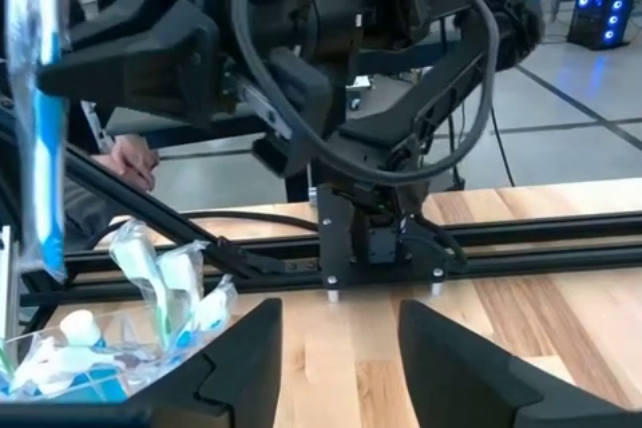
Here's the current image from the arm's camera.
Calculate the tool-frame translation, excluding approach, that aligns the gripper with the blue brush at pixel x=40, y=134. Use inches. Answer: 5.1 inches left, then 1.3 inches up
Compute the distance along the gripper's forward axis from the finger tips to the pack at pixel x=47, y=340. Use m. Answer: approximately 0.170 meters
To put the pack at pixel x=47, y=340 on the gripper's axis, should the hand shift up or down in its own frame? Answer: down
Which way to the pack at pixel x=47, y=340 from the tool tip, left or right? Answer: left
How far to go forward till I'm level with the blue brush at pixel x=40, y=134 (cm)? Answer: approximately 10.6 centimeters
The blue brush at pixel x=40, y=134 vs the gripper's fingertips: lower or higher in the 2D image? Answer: higher
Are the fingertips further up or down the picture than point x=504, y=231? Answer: down
